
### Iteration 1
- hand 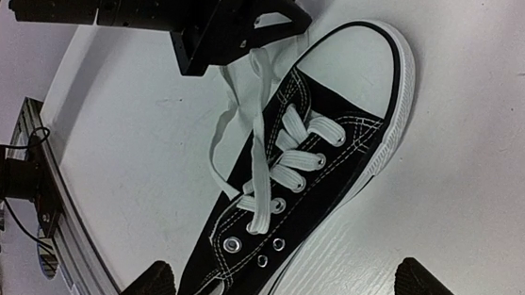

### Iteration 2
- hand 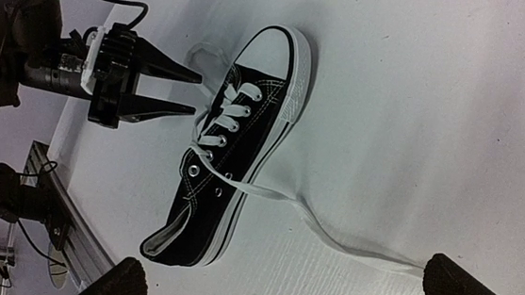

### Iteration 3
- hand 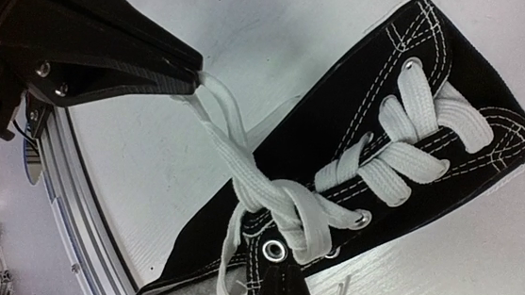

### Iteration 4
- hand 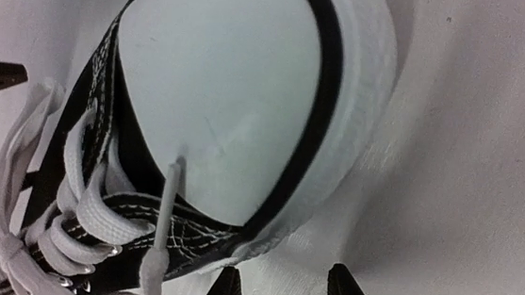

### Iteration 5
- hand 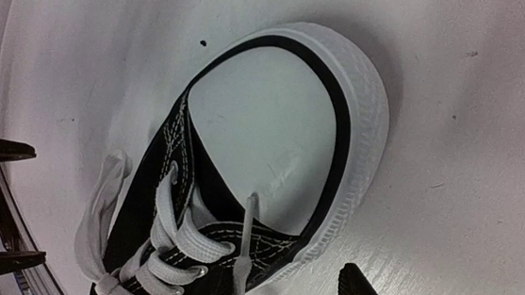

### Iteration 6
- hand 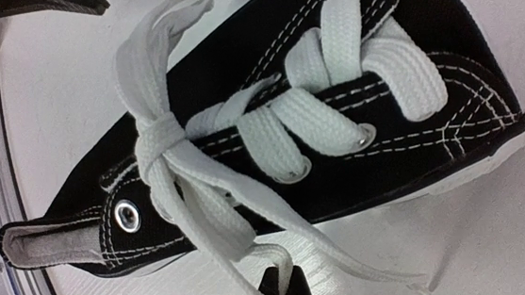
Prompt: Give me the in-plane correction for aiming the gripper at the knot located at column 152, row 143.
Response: 3.1 centimeters left, then 5.2 centimeters up.

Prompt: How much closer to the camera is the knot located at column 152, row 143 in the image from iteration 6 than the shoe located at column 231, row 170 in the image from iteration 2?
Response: 20.8 centimeters.

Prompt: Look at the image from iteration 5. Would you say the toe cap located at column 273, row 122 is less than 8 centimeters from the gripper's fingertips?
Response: Yes.

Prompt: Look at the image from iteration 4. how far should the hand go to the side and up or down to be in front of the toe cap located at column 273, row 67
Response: 0.5 centimeters left, then 6.7 centimeters up.

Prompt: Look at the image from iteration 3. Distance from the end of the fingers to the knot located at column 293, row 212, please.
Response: 2.2 centimeters.

